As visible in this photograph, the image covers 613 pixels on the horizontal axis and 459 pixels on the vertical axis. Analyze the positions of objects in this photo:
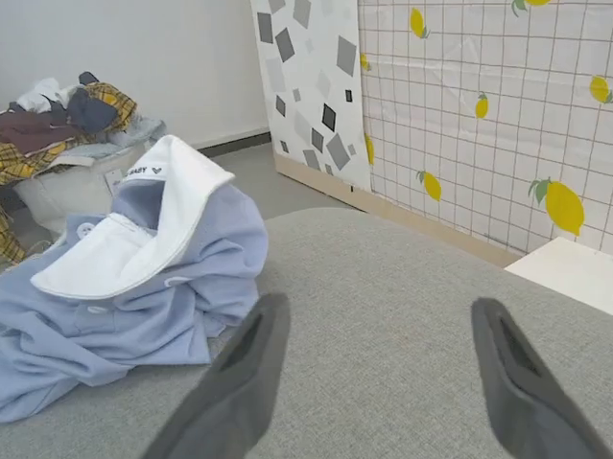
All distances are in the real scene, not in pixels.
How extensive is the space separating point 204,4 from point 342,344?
1883mm

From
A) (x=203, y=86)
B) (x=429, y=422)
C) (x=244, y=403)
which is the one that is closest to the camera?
(x=244, y=403)

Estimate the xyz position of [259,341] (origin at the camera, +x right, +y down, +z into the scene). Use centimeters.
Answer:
(-1.0, 2.4, 10.0)

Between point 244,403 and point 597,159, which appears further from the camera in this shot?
point 597,159

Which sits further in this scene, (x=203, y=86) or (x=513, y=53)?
(x=203, y=86)

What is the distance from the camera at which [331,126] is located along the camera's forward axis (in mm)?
1392

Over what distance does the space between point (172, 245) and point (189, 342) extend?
68 mm

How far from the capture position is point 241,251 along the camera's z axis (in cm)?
34.4

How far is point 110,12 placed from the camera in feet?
5.812

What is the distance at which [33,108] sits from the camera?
127.7 centimetres

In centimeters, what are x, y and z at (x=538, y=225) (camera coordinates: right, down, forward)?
(46.7, -0.9, 90.6)

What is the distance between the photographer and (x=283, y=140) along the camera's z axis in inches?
65.87

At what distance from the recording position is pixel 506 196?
0.953 meters

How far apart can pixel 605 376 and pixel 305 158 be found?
1.374 metres

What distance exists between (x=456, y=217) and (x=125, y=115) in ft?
3.098

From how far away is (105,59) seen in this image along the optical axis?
1.811 meters

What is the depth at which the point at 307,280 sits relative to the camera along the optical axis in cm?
41.5

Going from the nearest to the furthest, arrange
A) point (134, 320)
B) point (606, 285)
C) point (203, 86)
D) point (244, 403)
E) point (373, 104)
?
1. point (244, 403)
2. point (134, 320)
3. point (606, 285)
4. point (373, 104)
5. point (203, 86)

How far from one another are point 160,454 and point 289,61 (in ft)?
4.906

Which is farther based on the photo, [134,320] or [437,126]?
[437,126]

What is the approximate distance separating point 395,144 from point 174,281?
0.969 m

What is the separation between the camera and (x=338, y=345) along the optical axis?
0.325 m

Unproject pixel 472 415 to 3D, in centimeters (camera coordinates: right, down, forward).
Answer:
(9.4, 10.5, 25.2)
